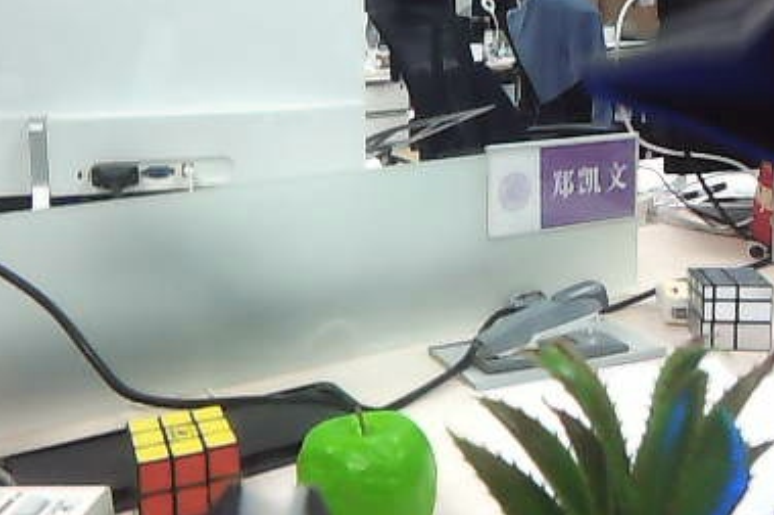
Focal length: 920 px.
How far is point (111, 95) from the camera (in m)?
0.857
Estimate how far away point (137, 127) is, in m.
0.858
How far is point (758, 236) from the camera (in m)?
1.101
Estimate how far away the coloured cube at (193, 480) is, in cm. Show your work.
Physical size ≈ 5.5 cm
Opposite edges: (139, 486), (238, 476)
Size in pixels = √((238 − 139)² + (486 − 476)²) = 100 px
Distance from the camera = focal length × physical size / size in pixels = 920 × 5.5 / 100 = 50.6 cm
